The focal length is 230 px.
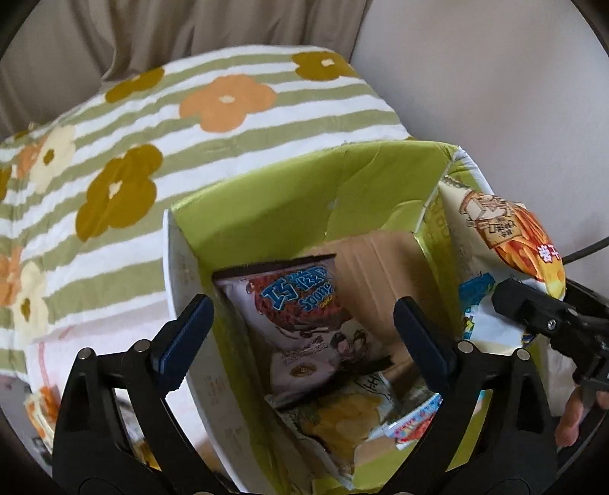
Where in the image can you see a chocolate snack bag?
(304,316)

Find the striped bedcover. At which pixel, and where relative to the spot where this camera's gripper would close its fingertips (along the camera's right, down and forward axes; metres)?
(190,125), offset (-0.312, -0.328, 0.403)

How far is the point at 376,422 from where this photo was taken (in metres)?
0.130

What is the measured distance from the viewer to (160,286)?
1.220ft

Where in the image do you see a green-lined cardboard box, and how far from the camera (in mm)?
(289, 182), 153 mm

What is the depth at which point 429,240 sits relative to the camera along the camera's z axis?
0.241 meters

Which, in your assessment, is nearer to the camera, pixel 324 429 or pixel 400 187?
pixel 324 429

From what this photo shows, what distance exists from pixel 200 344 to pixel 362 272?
19.0 centimetres

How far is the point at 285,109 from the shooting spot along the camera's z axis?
1.953ft

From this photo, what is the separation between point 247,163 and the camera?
51.4 centimetres

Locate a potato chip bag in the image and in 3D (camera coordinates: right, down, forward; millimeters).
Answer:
(342, 419), at (27, 135, 130)

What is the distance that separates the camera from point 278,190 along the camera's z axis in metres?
0.153

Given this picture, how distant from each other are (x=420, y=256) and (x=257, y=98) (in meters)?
0.613

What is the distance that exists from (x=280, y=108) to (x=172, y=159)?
0.325 metres

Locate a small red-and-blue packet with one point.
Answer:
(415, 419)

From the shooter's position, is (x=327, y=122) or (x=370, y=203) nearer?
(x=370, y=203)

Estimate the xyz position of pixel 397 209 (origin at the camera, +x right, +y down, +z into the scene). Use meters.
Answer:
(0.095, -0.025, 0.229)

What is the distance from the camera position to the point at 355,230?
244 mm

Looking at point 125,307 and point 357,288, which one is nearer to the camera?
point 357,288

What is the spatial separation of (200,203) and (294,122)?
53.1 cm

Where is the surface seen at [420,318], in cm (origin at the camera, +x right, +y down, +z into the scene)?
(5.1, 3.8, 9.1)

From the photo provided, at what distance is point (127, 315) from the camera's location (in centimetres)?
30.7
